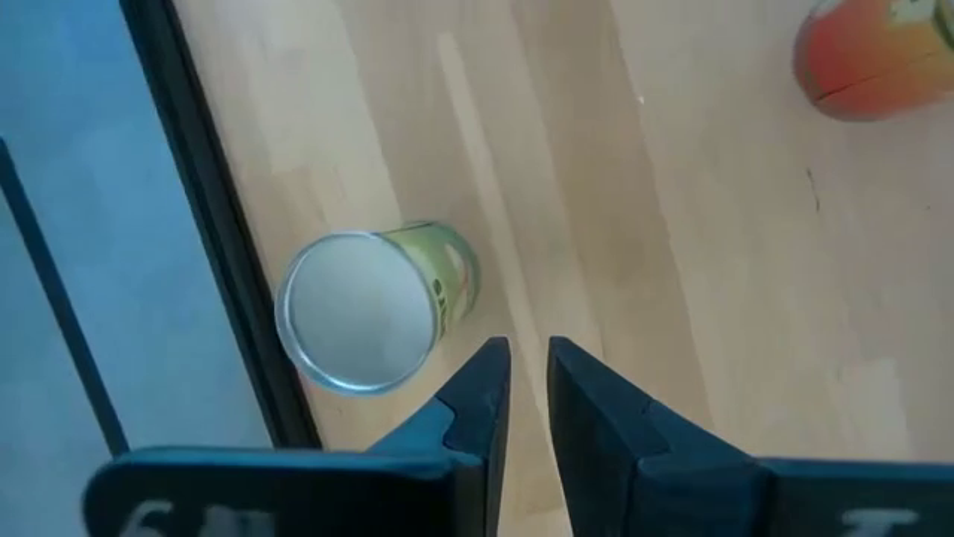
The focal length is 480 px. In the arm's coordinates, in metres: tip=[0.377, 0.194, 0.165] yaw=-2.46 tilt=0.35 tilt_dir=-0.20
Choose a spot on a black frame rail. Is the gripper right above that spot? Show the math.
Black frame rail: pixel (225, 254)
Spot straight below the gripper: (567, 284)
Error right in the picture ~ -0.204 m
Error up in the picture ~ 0.016 m
Picture right, in the arm's axes = (cos(yaw), sin(yaw)) = (cos(-2.46), sin(-2.46)) = (-0.777, -0.630)
Picture up, in the arm's axes = (-sin(yaw), cos(yaw)) = (0.630, -0.777)
Move = error right * picture right + error up * picture up = -0.204 * (-0.777, -0.630) + 0.016 * (0.630, -0.777) = (0.169, 0.116) m
Target = tip + move = (0.377, 0.194) + (0.169, 0.116) = (0.546, 0.310) m
Length of the move = sqrt(0.169**2 + 0.116**2) = 0.205 m
Lined up (within 0.02 m)? 0.205 >= 0.02, so no
